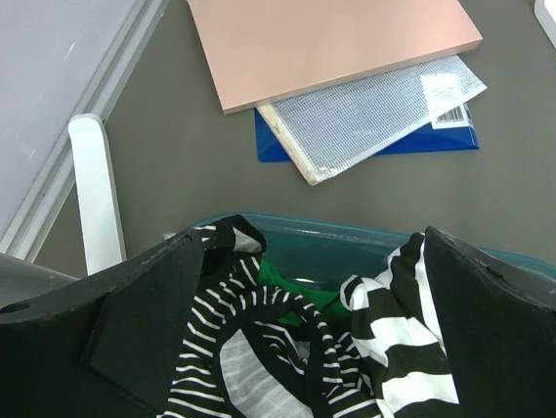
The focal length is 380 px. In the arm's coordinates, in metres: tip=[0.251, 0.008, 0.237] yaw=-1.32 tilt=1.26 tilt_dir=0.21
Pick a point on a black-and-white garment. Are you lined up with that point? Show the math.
Black-and-white garment: pixel (396, 331)
Where the gripper would land if lowered straight down: (289, 289)
Gap right in the picture ~ 0.065 m
Gap up in the picture ~ -0.031 m
Picture right, in the arm's axes = (cos(yaw), sin(yaw)) = (cos(-1.32), sin(-1.32)) = (0.248, -0.969)
Picture up, in the arm's axes = (-sin(yaw), cos(yaw)) = (0.969, 0.248)
Move = gap right * picture right + gap up * picture up = 0.065 * (0.248, -0.969) + (-0.031) * (0.969, 0.248) = (-0.014, -0.071) m
Target = tip + move = (0.251, 0.008) + (-0.014, -0.071) = (0.237, -0.063) m
Distance to move = sqrt((-0.014)**2 + (-0.071)**2) = 0.072 m
Lined up (within 0.02 m)? 0.072 >= 0.02, so no
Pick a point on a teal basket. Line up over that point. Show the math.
Teal basket: pixel (318, 255)
Where the gripper would land if lowered straight down: (289, 289)
Gap right in the picture ~ 0.023 m
Gap up in the picture ~ 0.030 m
Picture right, in the arm's axes = (cos(yaw), sin(yaw)) = (cos(-1.32), sin(-1.32)) = (0.248, -0.969)
Picture up, in the arm's axes = (-sin(yaw), cos(yaw)) = (0.969, 0.248)
Move = gap right * picture right + gap up * picture up = 0.023 * (0.248, -0.969) + 0.030 * (0.969, 0.248) = (0.035, -0.015) m
Target = tip + move = (0.251, 0.008) + (0.035, -0.015) = (0.286, -0.007) m
Distance to move = sqrt(0.035**2 + (-0.015)**2) = 0.038 m
Lined up before moving (within 0.02 m)? 0.038 >= 0.02, so no
